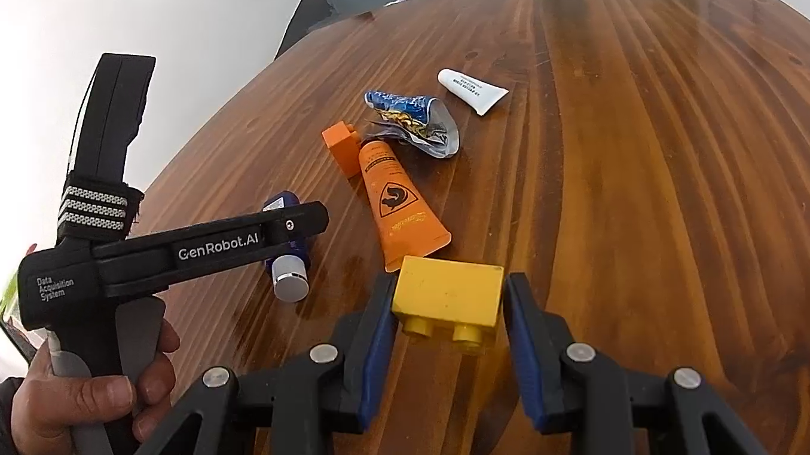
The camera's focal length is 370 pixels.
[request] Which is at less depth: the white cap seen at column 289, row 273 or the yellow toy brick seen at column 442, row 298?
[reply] The yellow toy brick.
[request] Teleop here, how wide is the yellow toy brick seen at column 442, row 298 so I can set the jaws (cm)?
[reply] 3.1 cm.
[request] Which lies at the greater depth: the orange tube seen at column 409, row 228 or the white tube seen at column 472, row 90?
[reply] The white tube.
